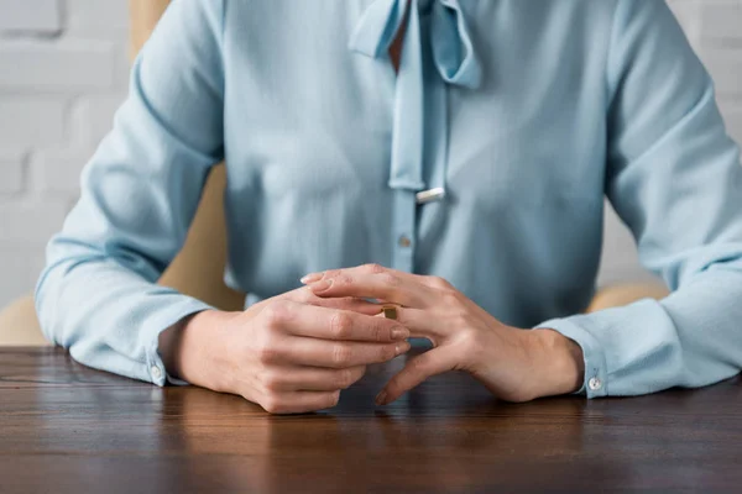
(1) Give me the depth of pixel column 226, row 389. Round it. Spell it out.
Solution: Four feet
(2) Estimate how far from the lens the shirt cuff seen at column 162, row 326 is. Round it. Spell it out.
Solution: Four feet
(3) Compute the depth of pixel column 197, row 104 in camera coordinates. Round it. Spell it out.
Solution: Four feet
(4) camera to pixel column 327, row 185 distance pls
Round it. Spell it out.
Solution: Four feet
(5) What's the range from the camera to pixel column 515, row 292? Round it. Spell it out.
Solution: Four feet
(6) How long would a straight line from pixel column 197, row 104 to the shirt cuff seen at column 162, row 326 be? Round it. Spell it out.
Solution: One foot
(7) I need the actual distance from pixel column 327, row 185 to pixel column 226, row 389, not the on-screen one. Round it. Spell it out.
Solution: One foot
